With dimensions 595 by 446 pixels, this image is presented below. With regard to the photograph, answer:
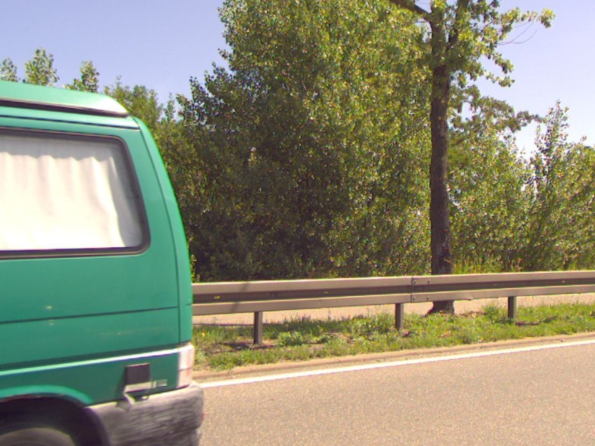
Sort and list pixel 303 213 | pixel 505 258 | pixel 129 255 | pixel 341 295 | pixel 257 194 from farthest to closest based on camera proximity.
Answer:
1. pixel 505 258
2. pixel 303 213
3. pixel 341 295
4. pixel 257 194
5. pixel 129 255

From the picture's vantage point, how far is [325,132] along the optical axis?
537 inches

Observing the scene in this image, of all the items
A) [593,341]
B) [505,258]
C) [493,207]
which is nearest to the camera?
[593,341]

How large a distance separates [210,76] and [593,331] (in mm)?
8641

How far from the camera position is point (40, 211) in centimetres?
266

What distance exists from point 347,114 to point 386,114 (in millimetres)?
3117

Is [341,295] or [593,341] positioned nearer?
[341,295]

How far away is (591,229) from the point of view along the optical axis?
21.4 metres

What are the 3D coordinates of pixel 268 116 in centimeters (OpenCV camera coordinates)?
(-64, -225, 1450)

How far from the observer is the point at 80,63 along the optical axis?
1407 centimetres

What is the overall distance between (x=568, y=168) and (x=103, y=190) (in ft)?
70.0

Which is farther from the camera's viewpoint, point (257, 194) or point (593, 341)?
point (593, 341)

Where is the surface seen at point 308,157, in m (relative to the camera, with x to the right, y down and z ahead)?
(0.22, -1.28, 13.44)

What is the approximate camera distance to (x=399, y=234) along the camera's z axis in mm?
14800

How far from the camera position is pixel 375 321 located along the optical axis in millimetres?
8504

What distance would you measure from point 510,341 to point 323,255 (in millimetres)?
6515

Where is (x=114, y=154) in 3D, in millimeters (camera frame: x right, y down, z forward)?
(-820, -293, 2946)

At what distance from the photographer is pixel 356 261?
565 inches

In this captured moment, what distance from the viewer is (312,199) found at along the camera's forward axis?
14102 mm

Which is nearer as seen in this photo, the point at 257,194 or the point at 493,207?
the point at 257,194

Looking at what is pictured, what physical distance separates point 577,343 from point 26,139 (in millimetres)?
6936

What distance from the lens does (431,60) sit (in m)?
9.39

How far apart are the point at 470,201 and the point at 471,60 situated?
313 inches
